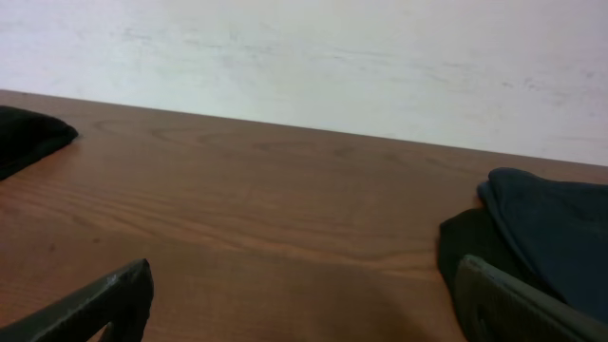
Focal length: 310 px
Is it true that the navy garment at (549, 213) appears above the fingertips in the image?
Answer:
yes
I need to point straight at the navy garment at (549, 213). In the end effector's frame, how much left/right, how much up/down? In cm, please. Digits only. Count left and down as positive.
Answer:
(-28.7, 12.2)
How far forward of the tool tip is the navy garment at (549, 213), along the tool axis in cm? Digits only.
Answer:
23.2
